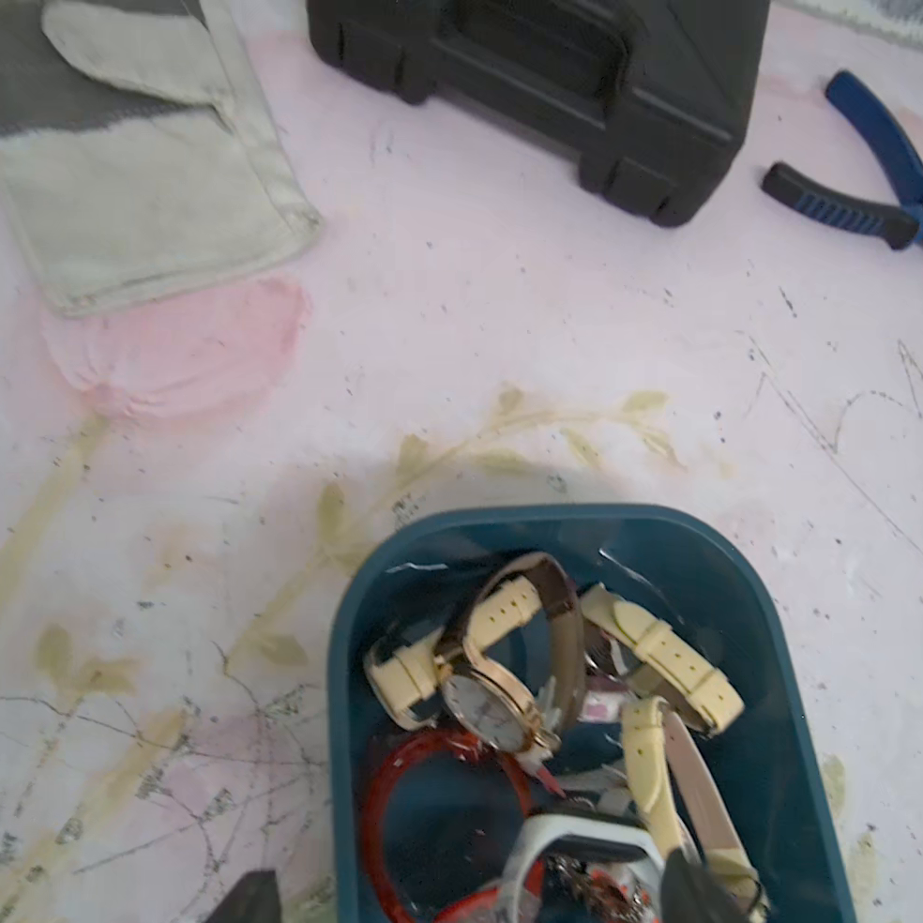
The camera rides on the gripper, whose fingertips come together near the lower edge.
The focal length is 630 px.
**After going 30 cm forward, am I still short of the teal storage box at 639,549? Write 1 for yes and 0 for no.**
0

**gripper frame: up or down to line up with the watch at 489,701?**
Move the gripper down.

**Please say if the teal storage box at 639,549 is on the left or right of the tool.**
Right!

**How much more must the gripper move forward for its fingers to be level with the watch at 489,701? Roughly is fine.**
10 cm along the approach axis.

